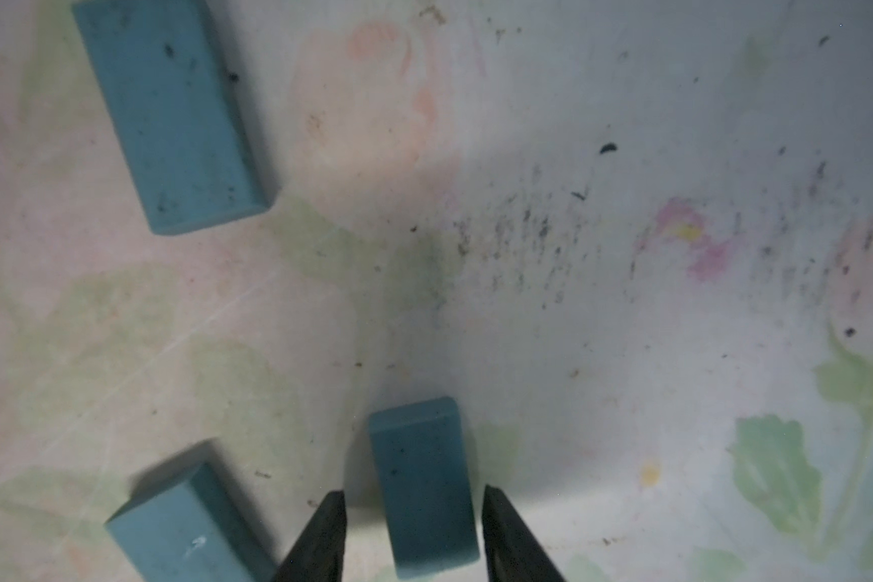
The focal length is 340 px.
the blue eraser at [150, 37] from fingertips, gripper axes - Left 2 inches, up 4 inches, forward 1 inch
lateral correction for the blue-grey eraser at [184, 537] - Left 2 inches
